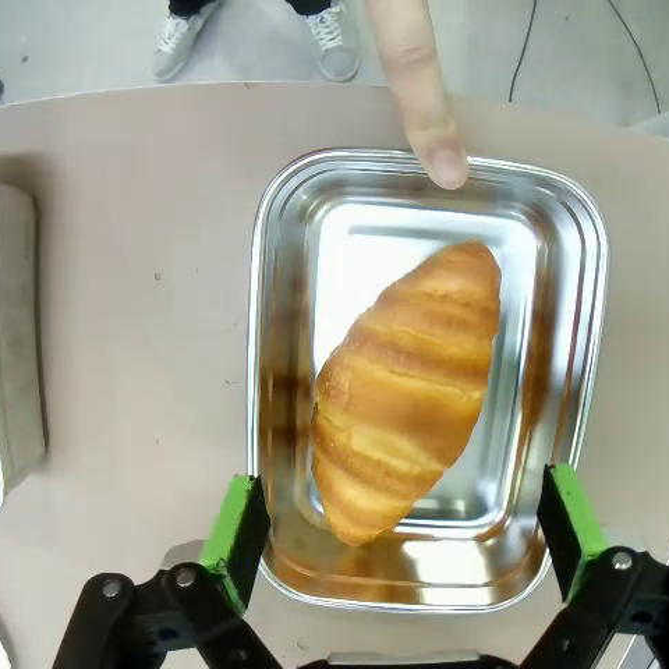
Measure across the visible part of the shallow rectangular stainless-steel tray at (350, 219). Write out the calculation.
Actual size ≈ 12.4 cm
Edge pixels: (249, 369), (588, 395)
Apparent size = √((588 − 249)² + (395 − 369)²) = 340 px
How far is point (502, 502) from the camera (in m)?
0.242
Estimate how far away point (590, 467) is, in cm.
23.8
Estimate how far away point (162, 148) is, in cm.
21.5
